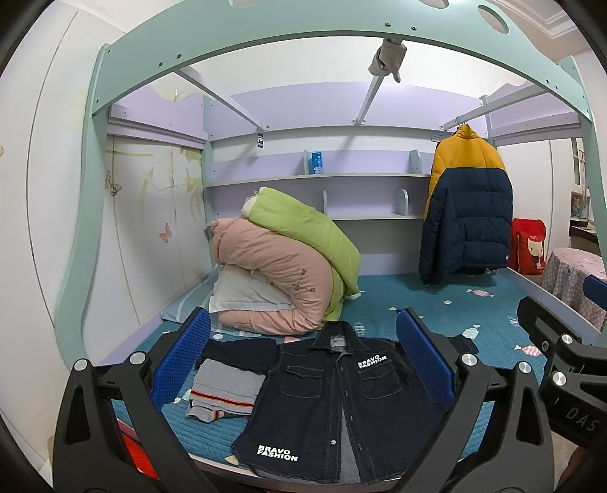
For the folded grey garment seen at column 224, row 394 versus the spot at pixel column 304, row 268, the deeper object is the spot at pixel column 304, row 268.
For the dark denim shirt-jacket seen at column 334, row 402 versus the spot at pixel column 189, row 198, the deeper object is the spot at pixel column 189, row 198.
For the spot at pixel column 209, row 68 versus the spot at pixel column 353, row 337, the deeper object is the spot at pixel column 209, row 68.
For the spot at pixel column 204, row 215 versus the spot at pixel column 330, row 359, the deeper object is the spot at pixel column 204, row 215.
